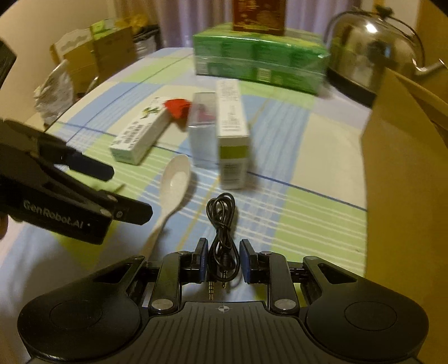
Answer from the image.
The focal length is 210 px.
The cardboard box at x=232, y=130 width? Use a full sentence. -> The real width of the cardboard box at x=232, y=130 is roughly 0.026m.
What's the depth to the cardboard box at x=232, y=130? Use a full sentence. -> The camera is separated from the cardboard box at x=232, y=130 by 0.167m.
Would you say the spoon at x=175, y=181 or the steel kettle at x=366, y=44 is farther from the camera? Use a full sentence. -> Comparing the steel kettle at x=366, y=44 and the spoon at x=175, y=181, the more distant object is the steel kettle.
